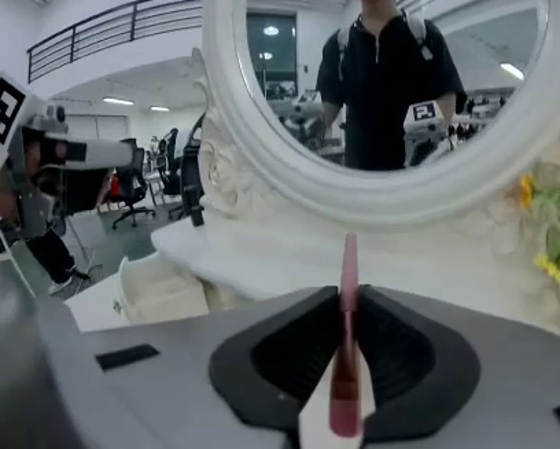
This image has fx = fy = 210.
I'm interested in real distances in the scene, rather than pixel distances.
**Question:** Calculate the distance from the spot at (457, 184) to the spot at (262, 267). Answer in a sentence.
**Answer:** That's roughly 24.8 centimetres.

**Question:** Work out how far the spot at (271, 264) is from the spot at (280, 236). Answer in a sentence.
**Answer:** The distance is about 6.9 centimetres.

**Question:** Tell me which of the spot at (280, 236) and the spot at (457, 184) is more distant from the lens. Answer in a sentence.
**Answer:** My answer is the spot at (280, 236).

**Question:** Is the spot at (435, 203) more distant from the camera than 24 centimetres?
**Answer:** No.

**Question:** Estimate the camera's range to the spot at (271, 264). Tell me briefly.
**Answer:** About 28.3 centimetres.

